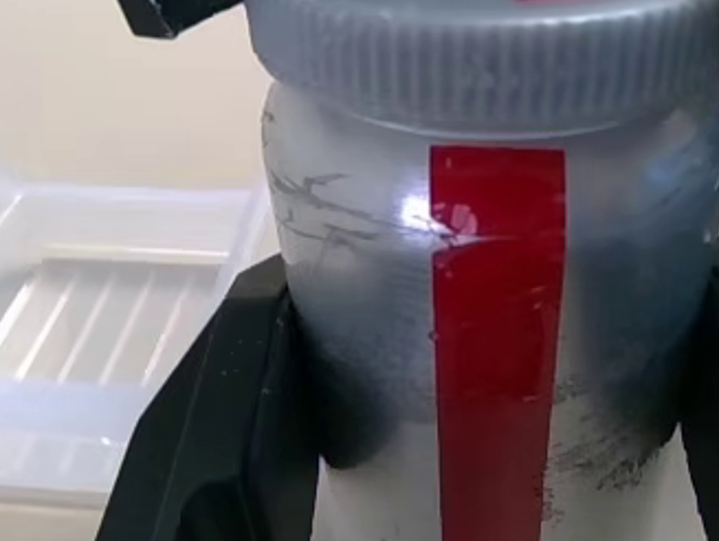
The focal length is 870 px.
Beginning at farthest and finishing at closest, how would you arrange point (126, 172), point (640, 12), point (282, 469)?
point (126, 172) > point (282, 469) > point (640, 12)

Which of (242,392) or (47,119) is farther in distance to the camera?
(47,119)

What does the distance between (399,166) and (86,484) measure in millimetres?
172

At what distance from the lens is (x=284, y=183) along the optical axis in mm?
91

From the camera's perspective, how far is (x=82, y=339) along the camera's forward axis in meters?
0.270

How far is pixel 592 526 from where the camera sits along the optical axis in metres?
0.105

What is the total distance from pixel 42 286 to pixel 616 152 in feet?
0.806

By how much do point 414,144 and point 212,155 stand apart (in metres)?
0.274

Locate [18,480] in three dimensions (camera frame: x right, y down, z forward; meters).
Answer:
(-0.084, 0.052, 0.223)

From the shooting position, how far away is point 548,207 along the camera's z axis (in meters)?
0.077

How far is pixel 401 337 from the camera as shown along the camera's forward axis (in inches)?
3.49

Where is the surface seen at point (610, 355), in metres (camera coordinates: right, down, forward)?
(0.026, 0.009, 0.088)

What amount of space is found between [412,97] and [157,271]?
0.757 ft

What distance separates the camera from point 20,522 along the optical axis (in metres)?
0.221

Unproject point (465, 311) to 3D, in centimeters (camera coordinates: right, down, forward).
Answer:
(1.0, 0.4, 8.4)

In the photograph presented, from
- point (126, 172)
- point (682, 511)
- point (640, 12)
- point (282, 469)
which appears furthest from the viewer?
point (126, 172)

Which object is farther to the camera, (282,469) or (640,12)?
(282,469)

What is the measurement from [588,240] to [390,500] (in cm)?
4.5

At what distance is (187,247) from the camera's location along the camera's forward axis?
294 millimetres

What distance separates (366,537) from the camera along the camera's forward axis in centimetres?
11.6

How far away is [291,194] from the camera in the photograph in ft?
0.296

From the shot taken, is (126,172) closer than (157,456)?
No
